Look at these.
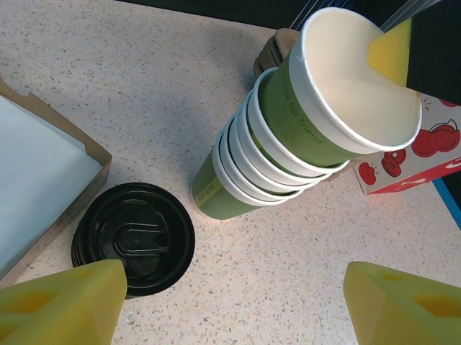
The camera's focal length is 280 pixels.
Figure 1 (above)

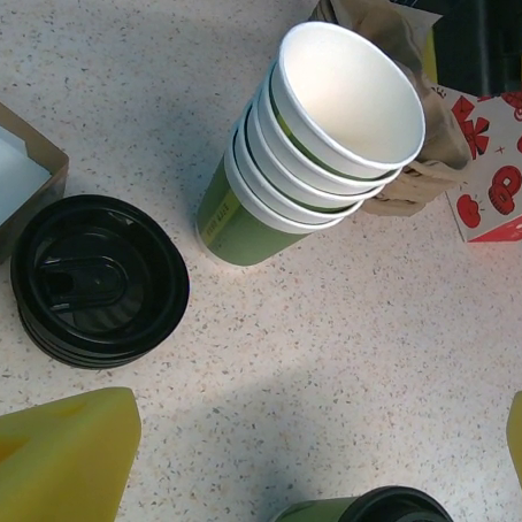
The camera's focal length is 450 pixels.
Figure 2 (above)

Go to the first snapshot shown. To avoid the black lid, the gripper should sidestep right.
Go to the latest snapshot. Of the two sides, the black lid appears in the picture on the left.
